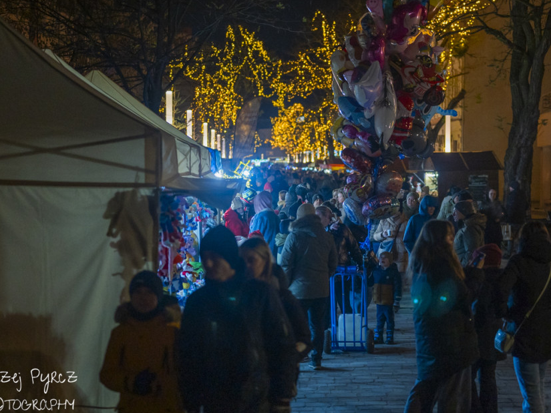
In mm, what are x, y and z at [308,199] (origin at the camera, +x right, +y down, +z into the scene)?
(703, -155, 14138)

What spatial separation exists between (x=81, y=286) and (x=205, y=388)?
1.97 m

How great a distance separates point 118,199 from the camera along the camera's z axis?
5460 mm

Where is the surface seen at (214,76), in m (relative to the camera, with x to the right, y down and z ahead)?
(-2.52, -5.34, 27.48)

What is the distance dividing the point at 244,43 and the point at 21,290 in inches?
955

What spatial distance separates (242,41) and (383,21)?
19632 millimetres

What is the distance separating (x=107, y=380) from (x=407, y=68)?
7160mm

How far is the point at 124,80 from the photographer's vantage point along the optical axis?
574 inches

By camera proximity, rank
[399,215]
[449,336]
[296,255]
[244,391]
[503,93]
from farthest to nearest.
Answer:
1. [503,93]
2. [399,215]
3. [296,255]
4. [449,336]
5. [244,391]

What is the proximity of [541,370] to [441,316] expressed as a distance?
110 centimetres

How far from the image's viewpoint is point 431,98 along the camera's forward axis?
10.2 metres

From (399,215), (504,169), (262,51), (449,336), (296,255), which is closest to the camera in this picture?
(449,336)

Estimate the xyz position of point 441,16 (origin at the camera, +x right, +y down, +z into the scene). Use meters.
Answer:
(5.29, -6.08, 21.38)

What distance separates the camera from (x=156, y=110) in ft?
47.3

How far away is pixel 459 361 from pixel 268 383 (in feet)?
5.27

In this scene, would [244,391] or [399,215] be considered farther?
[399,215]

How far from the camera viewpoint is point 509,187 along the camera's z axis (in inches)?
704

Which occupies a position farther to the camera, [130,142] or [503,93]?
[503,93]

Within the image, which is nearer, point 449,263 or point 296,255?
point 449,263

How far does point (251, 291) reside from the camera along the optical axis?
13.0 feet

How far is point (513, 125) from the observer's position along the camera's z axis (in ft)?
62.2

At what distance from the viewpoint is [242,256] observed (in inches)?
176

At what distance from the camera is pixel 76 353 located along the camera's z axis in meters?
5.43
